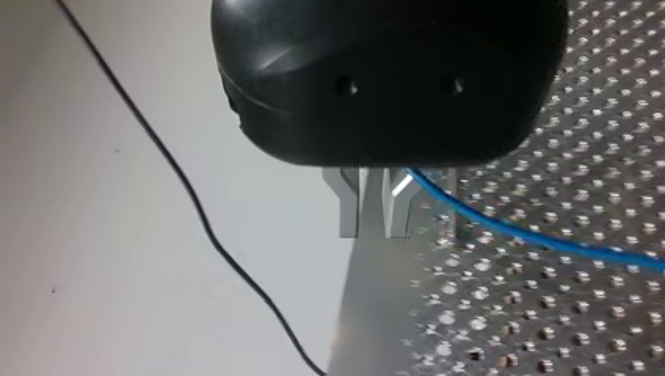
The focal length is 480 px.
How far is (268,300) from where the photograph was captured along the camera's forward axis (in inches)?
13.76

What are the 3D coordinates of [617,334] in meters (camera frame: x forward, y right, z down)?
(0.290, 0.169, 0.080)

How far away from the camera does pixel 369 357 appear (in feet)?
1.031

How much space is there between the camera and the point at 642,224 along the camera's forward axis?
1.035 ft

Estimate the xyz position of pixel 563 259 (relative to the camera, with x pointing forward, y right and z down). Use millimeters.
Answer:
(317, 150, 37)

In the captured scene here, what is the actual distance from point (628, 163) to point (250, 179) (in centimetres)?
28.4

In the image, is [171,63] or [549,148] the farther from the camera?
[171,63]

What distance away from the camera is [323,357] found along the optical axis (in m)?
0.324

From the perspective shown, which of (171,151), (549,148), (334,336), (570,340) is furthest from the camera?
(171,151)

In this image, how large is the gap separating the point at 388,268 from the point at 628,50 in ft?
0.843

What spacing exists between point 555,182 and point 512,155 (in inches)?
1.43

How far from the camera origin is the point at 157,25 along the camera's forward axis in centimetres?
50.8

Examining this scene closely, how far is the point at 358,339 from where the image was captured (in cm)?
32.1

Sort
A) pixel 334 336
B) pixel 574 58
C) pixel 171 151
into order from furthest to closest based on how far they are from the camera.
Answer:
pixel 171 151
pixel 574 58
pixel 334 336

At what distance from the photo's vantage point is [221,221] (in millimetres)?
384

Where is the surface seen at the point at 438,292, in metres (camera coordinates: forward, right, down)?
(0.323, 0.068, 0.061)

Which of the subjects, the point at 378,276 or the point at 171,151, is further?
the point at 171,151

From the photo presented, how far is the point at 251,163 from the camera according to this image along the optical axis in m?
0.403

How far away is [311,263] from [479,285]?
12.0cm

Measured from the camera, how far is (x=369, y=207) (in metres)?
0.361

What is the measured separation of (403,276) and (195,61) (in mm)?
300

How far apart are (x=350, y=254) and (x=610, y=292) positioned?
17.0 cm

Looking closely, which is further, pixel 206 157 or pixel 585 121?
pixel 206 157
